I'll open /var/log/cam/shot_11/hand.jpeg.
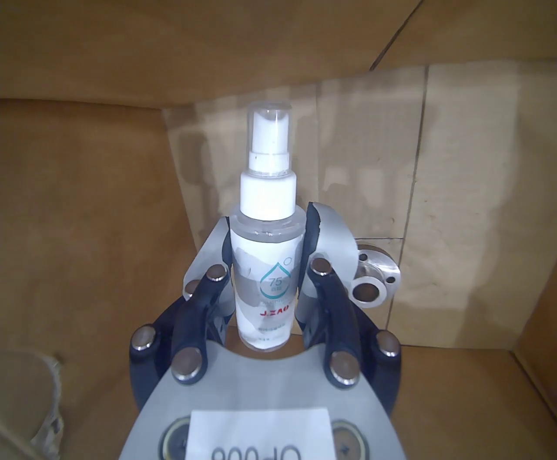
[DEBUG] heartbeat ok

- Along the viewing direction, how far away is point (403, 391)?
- 18.2cm
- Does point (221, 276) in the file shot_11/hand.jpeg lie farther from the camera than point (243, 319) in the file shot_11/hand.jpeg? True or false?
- false
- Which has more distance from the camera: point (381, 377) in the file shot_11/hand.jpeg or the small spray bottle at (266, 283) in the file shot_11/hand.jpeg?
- the small spray bottle at (266, 283) in the file shot_11/hand.jpeg
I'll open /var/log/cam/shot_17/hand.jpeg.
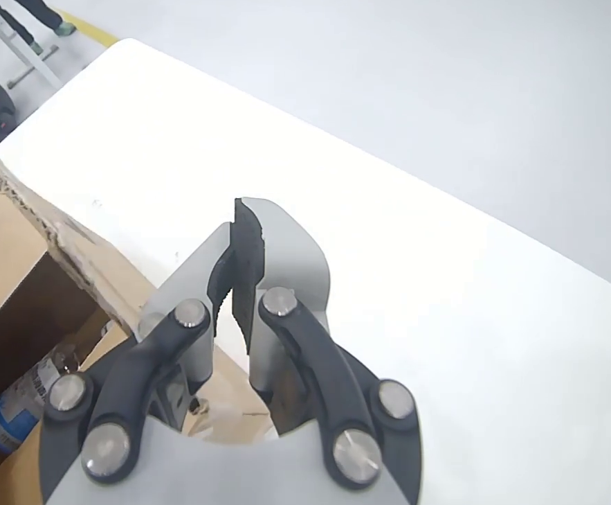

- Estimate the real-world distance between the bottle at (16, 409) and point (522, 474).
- 41.8cm
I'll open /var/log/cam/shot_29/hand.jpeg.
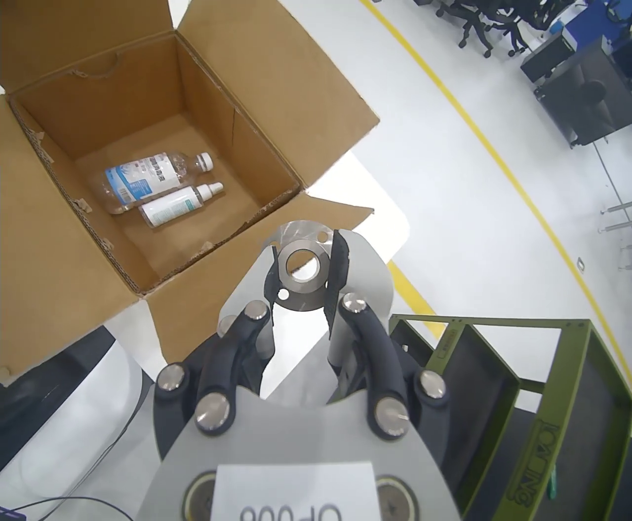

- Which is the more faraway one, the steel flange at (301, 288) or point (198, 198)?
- point (198, 198)
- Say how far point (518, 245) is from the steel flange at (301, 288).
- 218.2cm
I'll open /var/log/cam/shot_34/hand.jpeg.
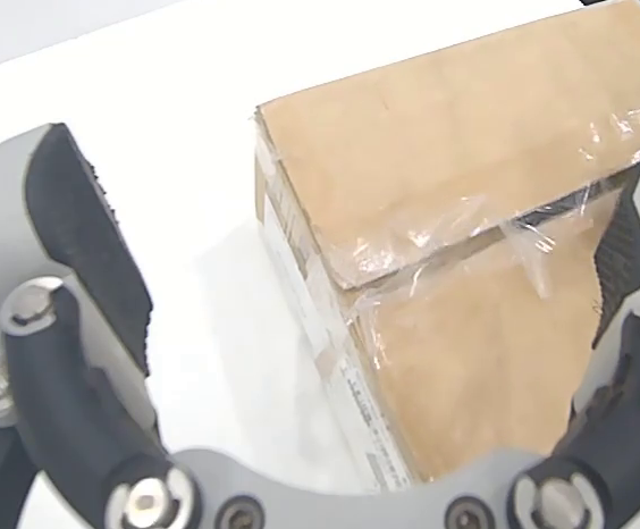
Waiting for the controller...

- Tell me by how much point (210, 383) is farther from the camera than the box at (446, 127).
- 11.0cm
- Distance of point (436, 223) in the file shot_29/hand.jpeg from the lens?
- 143.4cm
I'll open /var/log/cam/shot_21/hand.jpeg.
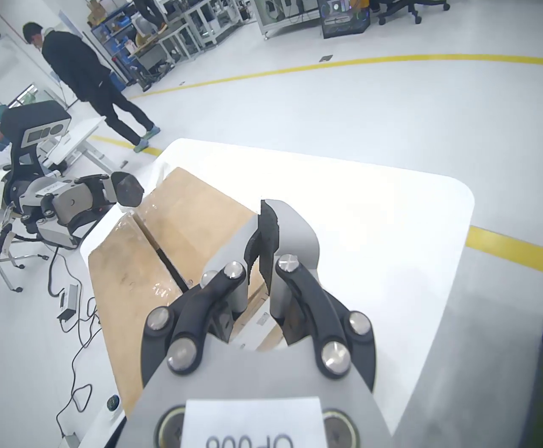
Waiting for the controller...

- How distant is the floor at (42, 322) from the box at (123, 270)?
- 215.2cm
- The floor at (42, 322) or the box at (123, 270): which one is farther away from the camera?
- the floor
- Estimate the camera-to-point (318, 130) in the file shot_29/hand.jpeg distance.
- 30.0cm
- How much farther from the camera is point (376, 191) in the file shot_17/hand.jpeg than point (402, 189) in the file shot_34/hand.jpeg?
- 6.5cm
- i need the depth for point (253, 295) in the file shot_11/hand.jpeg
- 11.6cm
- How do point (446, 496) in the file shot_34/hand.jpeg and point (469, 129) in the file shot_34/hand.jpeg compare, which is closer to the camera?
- point (446, 496) in the file shot_34/hand.jpeg
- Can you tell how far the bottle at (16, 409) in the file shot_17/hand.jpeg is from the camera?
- 27.0cm
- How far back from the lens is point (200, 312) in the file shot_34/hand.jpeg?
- 42.9cm
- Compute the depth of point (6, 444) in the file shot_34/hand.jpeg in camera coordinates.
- 8.2cm
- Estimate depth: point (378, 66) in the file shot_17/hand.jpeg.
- 128.4cm
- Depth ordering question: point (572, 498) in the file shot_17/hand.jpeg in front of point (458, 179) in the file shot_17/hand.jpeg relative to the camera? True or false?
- true
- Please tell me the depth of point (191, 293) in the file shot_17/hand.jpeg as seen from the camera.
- 9.1cm
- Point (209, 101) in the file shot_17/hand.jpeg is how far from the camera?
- 48.2cm
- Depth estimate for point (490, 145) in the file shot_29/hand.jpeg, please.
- 177.0cm
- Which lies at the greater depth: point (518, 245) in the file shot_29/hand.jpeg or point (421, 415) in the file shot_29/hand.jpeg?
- point (518, 245) in the file shot_29/hand.jpeg
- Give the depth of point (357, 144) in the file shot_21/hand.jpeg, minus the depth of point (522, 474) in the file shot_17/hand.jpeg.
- 103.0cm
